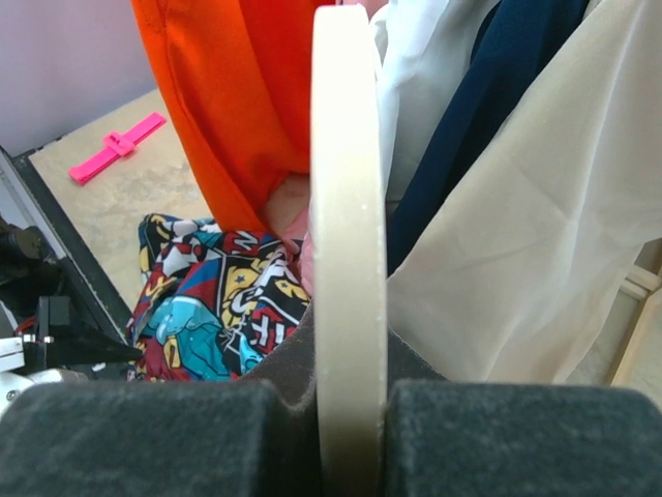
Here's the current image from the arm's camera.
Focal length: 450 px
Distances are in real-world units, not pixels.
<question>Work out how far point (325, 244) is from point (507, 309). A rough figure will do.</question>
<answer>0.24 metres</answer>
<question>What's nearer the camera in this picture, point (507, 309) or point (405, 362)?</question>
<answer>point (405, 362)</answer>
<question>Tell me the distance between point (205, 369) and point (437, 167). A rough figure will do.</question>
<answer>0.29 metres</answer>
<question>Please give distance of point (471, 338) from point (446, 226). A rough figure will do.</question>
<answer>0.10 metres</answer>
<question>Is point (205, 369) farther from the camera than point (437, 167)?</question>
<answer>yep</answer>
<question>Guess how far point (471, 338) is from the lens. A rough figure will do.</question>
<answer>0.29 metres</answer>
